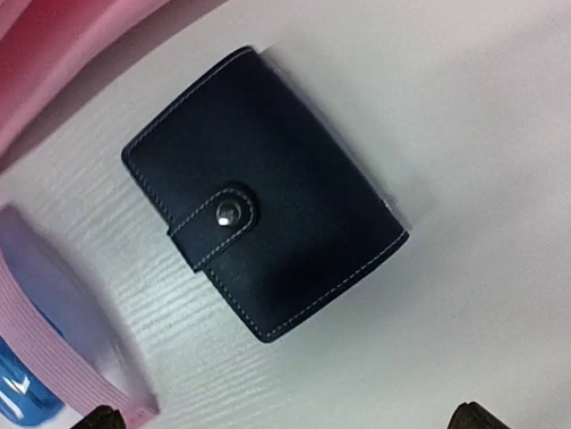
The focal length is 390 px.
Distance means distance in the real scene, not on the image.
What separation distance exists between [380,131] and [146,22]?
12.9 cm

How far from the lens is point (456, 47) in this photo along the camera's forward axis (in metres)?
0.16

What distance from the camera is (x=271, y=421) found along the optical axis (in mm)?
178

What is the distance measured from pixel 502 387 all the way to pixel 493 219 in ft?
0.28

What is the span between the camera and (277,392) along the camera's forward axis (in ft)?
0.58

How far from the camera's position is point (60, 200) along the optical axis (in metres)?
0.19

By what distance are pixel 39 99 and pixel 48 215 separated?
6.7cm

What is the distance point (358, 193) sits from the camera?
0.15 meters

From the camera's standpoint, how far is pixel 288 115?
15.5 cm

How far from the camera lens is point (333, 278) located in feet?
0.50

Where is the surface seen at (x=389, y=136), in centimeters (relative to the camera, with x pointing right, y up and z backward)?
(4.5, 3.4, -16.5)

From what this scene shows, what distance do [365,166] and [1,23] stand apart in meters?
0.16

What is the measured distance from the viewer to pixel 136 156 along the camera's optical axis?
0.16m

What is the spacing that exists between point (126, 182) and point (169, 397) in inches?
4.46

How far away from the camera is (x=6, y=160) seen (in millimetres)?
190

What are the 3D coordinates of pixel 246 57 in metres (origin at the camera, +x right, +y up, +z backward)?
(-0.017, 0.067, -0.158)

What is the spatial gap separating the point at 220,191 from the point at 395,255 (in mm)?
81

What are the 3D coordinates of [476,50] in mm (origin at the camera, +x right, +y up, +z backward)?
(89, 78, -158)
